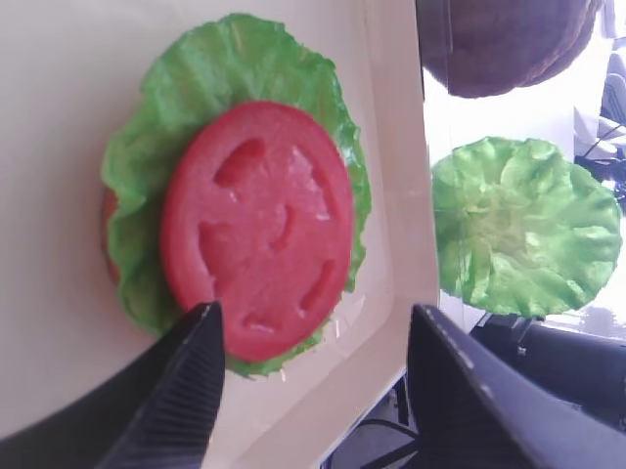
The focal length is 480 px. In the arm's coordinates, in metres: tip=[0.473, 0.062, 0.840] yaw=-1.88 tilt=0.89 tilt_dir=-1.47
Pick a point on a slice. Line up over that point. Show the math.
Slice: pixel (257, 222)
Where the gripper would land: (234, 303)
Offset right in the image ≈ 0.009 m
Offset up in the image ≈ 0.024 m
Image right, in the arm's axes = (cos(yaw), sin(yaw)) = (cos(-1.88), sin(-1.88)) = (-0.304, -0.953)
Image up, in the arm's axes = (-sin(yaw), cos(yaw)) = (0.953, -0.304)
Move = offset right * image right + offset up * image up = 0.009 * (-0.304, -0.953) + 0.024 * (0.953, -0.304) = (0.020, -0.016) m
Goal = tip + move = (0.473, 0.062) + (0.020, -0.016) = (0.493, 0.046) m
Length of the move = sqrt(0.020^2 + (-0.016)^2) = 0.026 m
Already lined up (within 0.02 m)? 0.026 >= 0.02, so no
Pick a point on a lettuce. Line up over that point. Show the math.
Lettuce: pixel (529, 239)
Where the gripper would land: (234, 303)
Offset right in the image ≈ 0.211 m
Offset up in the image ≈ 0.000 m
Image right, in the arm's axes = (cos(yaw), sin(yaw)) = (cos(-1.88), sin(-1.88)) = (-0.304, -0.953)
Image up, in the arm's axes = (-sin(yaw), cos(yaw)) = (0.953, -0.304)
Move = offset right * image right + offset up * image up = 0.211 * (-0.304, -0.953) + 0.000 * (0.953, -0.304) = (-0.064, -0.201) m
Goal = tip + move = (0.473, 0.062) + (-0.064, -0.201) = (0.409, -0.139) m
Length of the move = sqrt((-0.064)^2 + (-0.201)^2) = 0.211 m
Already lined up (within 0.02 m)? 0.211 >= 0.02, so no
